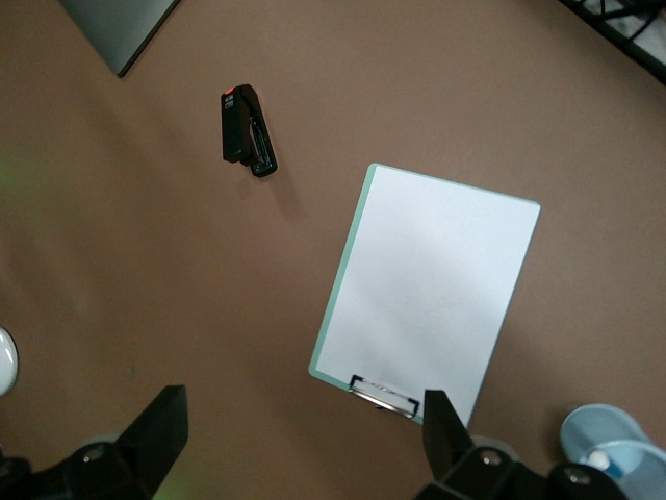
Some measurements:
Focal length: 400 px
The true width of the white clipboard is 219 millimetres.
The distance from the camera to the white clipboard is 516 millimetres.
